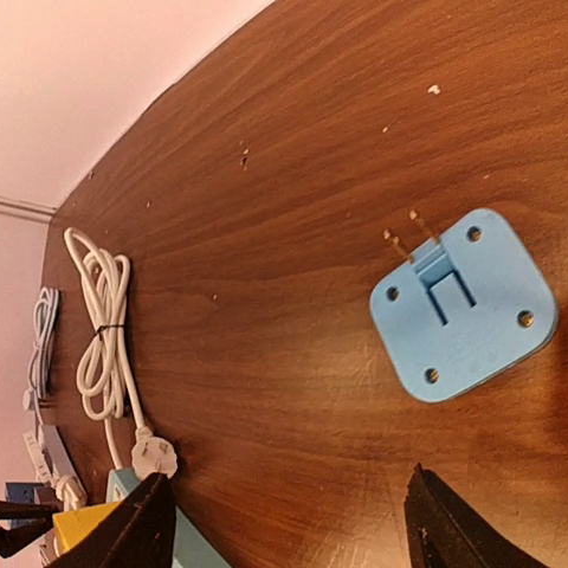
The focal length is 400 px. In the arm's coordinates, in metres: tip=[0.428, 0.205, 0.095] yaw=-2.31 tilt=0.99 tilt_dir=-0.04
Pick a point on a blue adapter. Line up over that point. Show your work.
Blue adapter: pixel (466, 305)
Where the gripper would land: (429, 450)
Gap right in the image ≈ 0.027 m
Gap up in the image ≈ 0.054 m
Image right, in the arm's axes = (cos(yaw), sin(yaw)) = (cos(-2.31), sin(-2.31)) = (-0.674, -0.739)
Image up, in the arm's axes = (-sin(yaw), cos(yaw)) = (0.739, -0.674)
Move = gap right · image right + gap up · image up = 0.027 · (-0.674, -0.739) + 0.054 · (0.739, -0.674) = (0.022, -0.056) m
New position = tip + move = (0.428, 0.205) + (0.022, -0.056) = (0.450, 0.149) m
Length of the move = √(0.022² + (-0.056)²) = 0.060 m
Lined up to begin with (within 0.02 m)? 0.060 ≥ 0.02, so no
